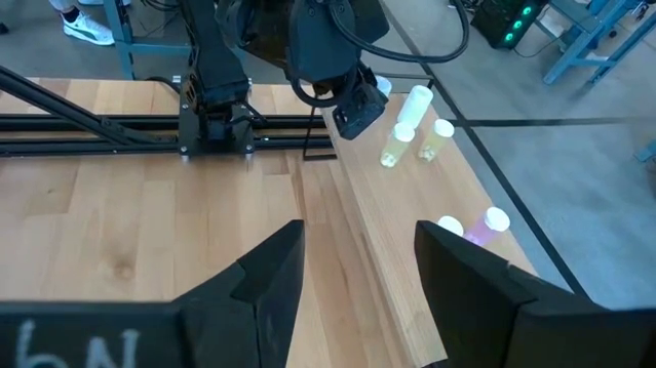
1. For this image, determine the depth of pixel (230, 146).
22.7 inches.
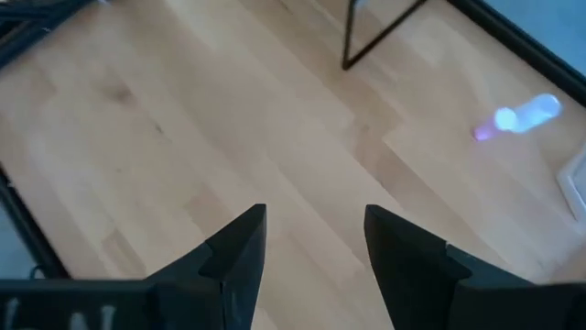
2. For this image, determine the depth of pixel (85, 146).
18.8 inches.
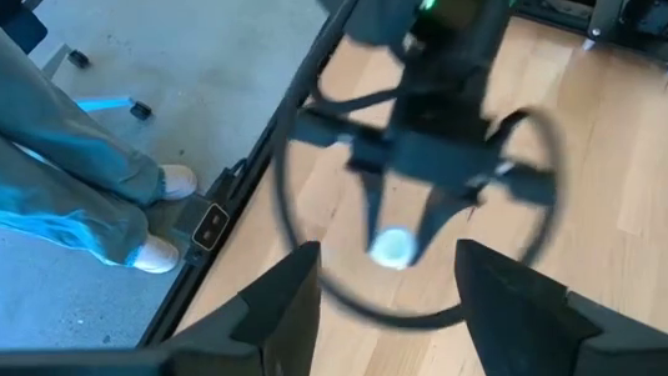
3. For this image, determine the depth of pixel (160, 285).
52.1 inches.
